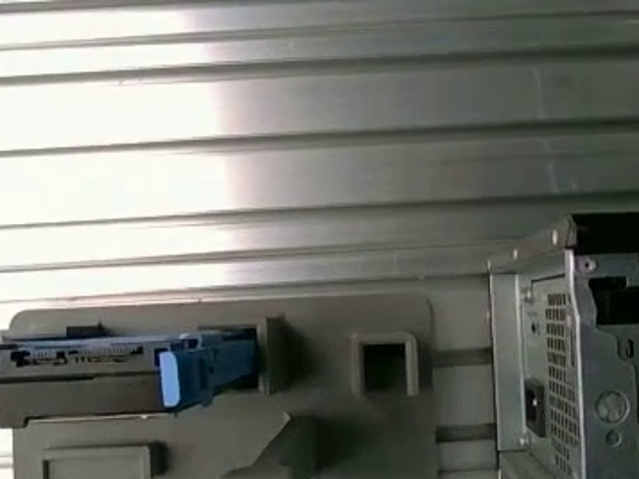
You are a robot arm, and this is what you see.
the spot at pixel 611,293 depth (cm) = 20.0
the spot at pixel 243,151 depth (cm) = 38.7
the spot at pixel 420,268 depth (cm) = 37.2
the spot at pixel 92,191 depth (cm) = 39.2
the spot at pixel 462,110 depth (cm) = 37.8
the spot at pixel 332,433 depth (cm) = 36.2
